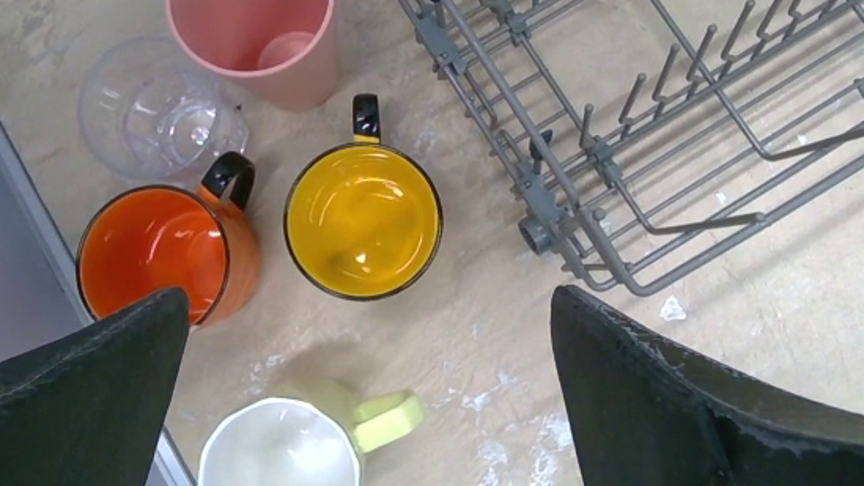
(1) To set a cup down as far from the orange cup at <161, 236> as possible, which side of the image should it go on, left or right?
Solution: right
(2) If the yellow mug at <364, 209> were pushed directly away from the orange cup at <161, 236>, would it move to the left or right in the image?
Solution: right
